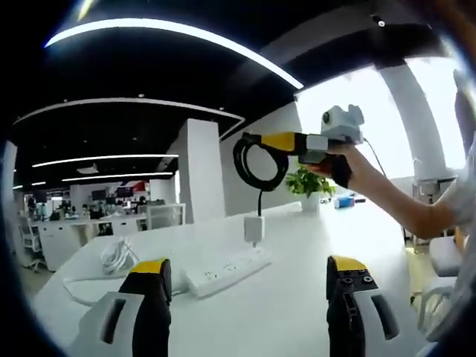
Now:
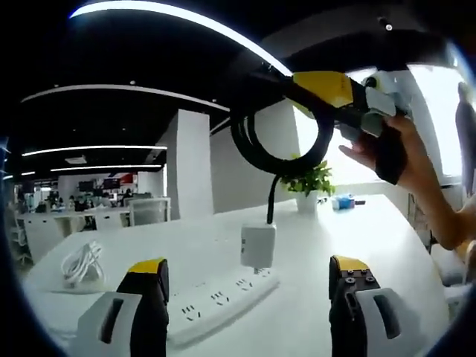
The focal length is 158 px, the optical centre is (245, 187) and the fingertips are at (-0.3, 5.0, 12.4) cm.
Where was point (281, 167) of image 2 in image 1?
[263, 185]
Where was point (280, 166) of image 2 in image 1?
[263, 184]
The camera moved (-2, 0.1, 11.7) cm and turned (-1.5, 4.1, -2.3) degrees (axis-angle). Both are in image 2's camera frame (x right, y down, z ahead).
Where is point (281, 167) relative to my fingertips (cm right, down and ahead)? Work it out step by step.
Same point in image 1: (263, 185)
Lens distortion: small
Corrected for the turn = (263, 185) rotated by (1.5, -4.1, 2.3) degrees = (252, 181)
Disparity in x = 252 - 281 = -29 px
Pixels from centre = 252 - 245 = 7 px
Depth = (focal length * move right - pixels from centre * move ahead) / disparity = (158 * (-2) - 7 * 11.7) / (-29) = (-316 - 81.9) / (-29) = -397.9 / (-29) = 13.7 cm
Right of the camera = (x - centre x) * depth / focal length = (281 - 245) * 13.7 / 158 = 3.1 cm
Down from the camera = (y - centre y) * depth / focal length = (167 - 187) * 13.7 / 158 = -1.7 cm
From the fingertips = (right, down, depth) - fingertips = (3.1, -1.7, 13.7) - (-0.3, 5.0, 12.4) = (3.4, -6.7, 1.3) cm
Between the fingers? no
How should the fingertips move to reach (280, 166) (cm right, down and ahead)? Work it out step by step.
Same point in image 1: (263, 184)
Lens distortion: small
Corrected for the turn = (263, 184) rotated by (1.5, -4.1, 2.3) degrees = (252, 180)
Disparity in x = 252 - 280 = -28 px
Pixels from centre = 252 - 245 = 7 px
Depth = (focal length * move right - pixels from centre * move ahead) / disparity = (158 * (-2) - 7 * 11.7) / (-28) = (-316 - 81.9) / (-28) = -397.9 / (-28) = 14.2 cm
Right of the camera: about 3.3 cm
Down from the camera: about -1.9 cm
From the fingertips = (right, down, depth) - fingertips = (3.3, -1.9, 14.2) - (-0.3, 5.0, 12.4) = (3.6, -6.9, 1.8) cm
Between the fingers? no
